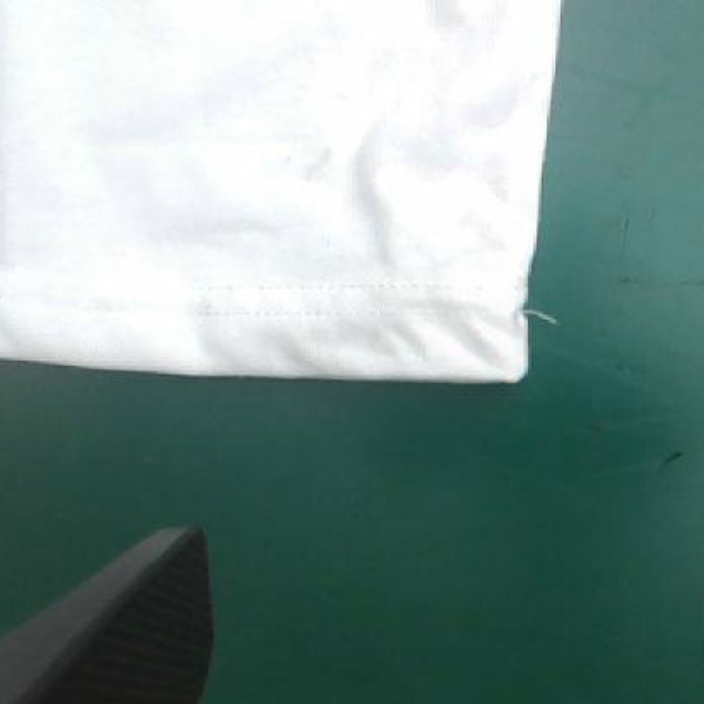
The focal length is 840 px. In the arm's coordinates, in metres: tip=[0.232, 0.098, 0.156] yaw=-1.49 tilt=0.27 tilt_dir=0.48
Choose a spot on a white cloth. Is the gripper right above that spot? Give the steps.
White cloth: pixel (178, 187)
Going straight down, the gripper lands at: (493, 469)
Offset right in the picture ≈ -0.072 m
Offset up in the picture ≈ 0.063 m
Picture right, in the arm's axes = (cos(yaw), sin(yaw)) = (cos(-1.49), sin(-1.49)) = (0.081, -0.997)
Picture up, in the arm's axes = (-sin(yaw), cos(yaw)) = (0.997, 0.081)
Move = offset right × picture right + offset up × picture up = -0.072 × (0.081, -0.997) + 0.063 × (0.997, 0.081) = (0.057, 0.077) m
Goal = tip + move = (0.232, 0.098) + (0.057, 0.077) = (0.289, 0.175) m
Length of the move = √(0.057² + 0.077²) = 0.096 m
Lined up (within 0.02 m)? 0.096 ≥ 0.02, so no
